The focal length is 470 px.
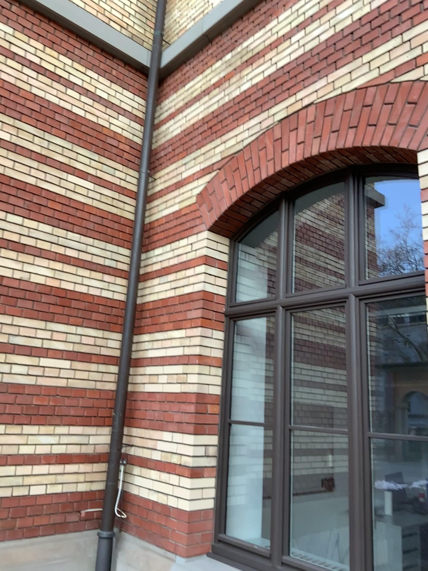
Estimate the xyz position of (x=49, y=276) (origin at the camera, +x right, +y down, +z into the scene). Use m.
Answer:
(-1.32, -0.02, 3.81)

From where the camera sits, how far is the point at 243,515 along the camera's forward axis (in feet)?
12.2

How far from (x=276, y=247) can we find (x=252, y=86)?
1290mm

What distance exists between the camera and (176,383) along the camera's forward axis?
11.9ft

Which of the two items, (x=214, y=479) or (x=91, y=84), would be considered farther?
(x=91, y=84)

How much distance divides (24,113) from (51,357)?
1.97m

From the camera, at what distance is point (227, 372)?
368 cm

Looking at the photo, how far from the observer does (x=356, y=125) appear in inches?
111

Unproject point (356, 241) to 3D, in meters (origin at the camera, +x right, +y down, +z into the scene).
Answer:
(0.89, -0.24, 2.95)

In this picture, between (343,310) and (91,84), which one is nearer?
(343,310)

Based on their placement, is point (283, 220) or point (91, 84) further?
point (91, 84)

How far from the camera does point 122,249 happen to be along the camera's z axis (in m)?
4.25

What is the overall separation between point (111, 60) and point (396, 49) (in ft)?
9.18

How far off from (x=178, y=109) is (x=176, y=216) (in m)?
1.12

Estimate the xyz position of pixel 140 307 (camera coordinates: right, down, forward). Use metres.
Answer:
(-0.62, 0.24, 4.06)

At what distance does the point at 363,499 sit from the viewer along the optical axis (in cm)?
260

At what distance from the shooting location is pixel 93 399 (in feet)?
12.6

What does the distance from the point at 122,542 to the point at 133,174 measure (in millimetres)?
3112

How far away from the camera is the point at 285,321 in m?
3.25

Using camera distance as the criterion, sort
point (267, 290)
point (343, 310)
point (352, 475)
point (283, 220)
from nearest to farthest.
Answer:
point (352, 475) < point (343, 310) < point (283, 220) < point (267, 290)

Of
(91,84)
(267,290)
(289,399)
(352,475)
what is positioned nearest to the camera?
(352,475)

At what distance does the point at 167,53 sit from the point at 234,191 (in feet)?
6.69

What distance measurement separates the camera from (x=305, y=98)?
3193 millimetres
